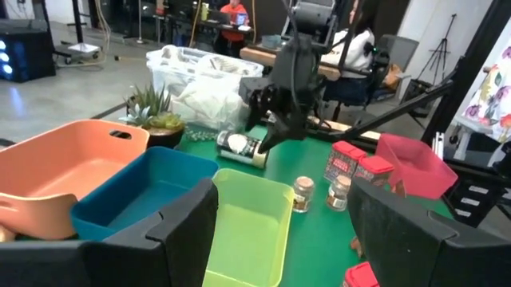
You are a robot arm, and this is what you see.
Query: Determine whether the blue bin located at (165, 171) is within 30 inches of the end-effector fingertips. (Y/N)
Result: Y
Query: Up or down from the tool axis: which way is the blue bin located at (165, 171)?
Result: down
